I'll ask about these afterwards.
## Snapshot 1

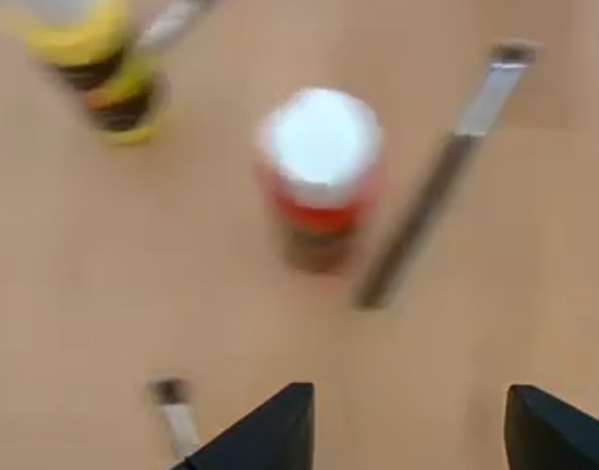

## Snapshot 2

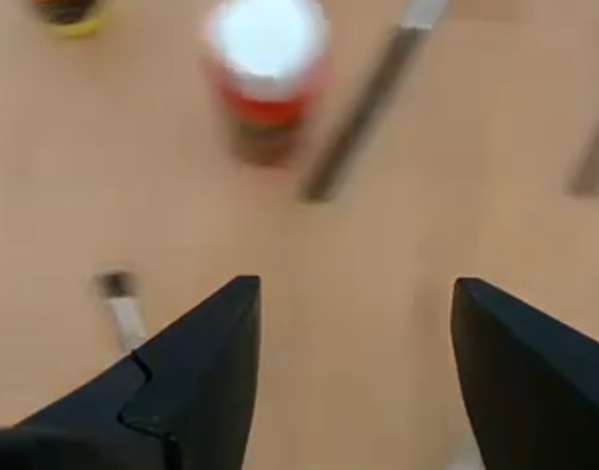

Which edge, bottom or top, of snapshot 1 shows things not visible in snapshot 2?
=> top
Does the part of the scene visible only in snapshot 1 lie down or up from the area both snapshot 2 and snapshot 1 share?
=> up
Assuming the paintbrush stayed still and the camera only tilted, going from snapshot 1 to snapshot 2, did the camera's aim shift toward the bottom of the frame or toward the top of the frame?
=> toward the bottom of the frame
